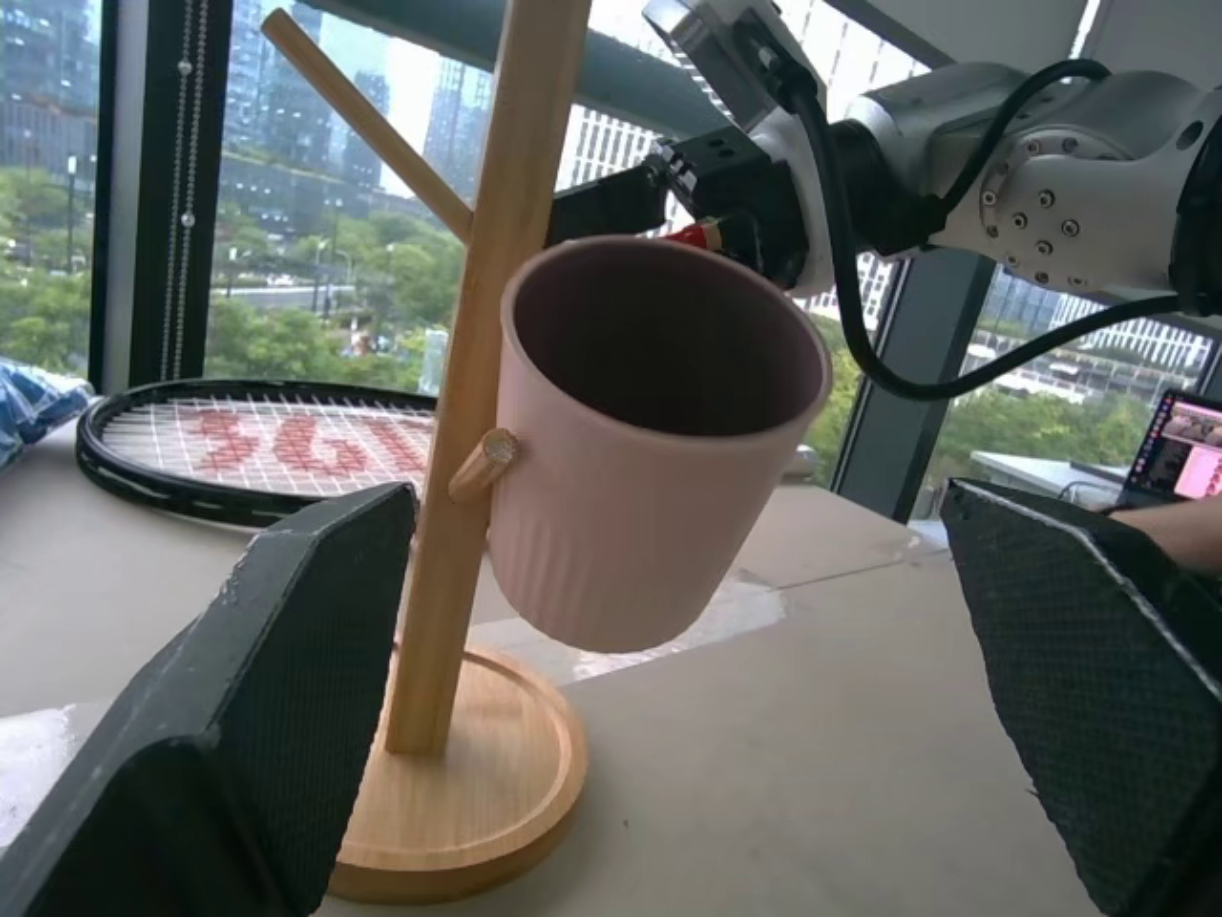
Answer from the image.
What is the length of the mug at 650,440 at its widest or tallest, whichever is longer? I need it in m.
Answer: 0.105 m
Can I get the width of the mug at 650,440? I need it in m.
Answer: 0.060 m
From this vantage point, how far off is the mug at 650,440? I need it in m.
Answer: 0.144 m
